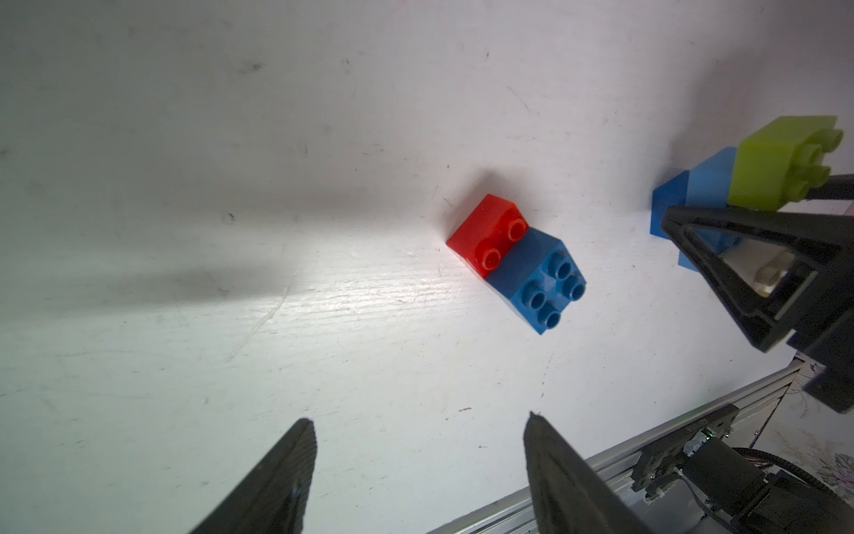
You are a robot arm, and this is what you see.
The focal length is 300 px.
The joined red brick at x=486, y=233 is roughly 0.031 meters across.
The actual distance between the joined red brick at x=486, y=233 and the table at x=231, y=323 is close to 0.109 meters.
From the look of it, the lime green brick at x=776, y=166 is 0.137 meters from the camera.
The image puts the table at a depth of 0.119 meters.
